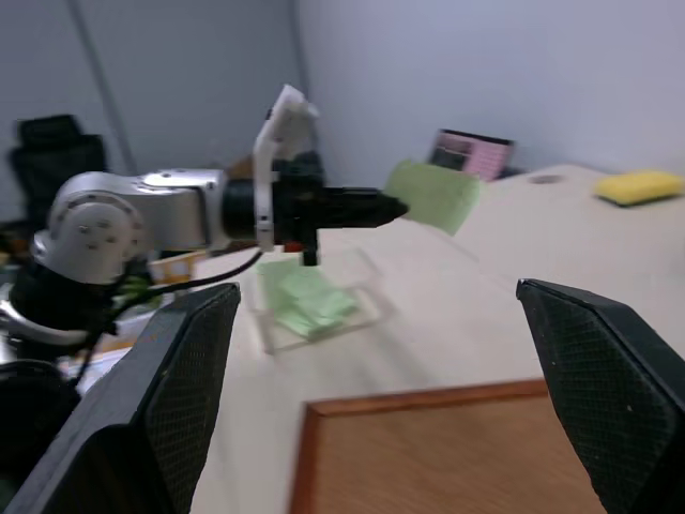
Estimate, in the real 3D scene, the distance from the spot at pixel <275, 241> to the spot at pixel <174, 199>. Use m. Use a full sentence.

Measured point to point, the spot at pixel <275, 241> and the spot at pixel <174, 199> are 0.072 meters apart.

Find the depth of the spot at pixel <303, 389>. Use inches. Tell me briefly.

The depth of the spot at pixel <303, 389> is 14.6 inches.

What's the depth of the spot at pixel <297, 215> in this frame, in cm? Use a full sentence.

The camera sees the spot at pixel <297, 215> at a depth of 29.2 centimeters.

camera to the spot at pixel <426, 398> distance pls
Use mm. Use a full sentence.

The spot at pixel <426, 398> is at a depth of 331 millimeters.

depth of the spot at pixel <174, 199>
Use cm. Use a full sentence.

The range from the camera to the spot at pixel <174, 199> is 27.3 centimeters.

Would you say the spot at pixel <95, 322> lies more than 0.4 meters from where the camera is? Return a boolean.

false

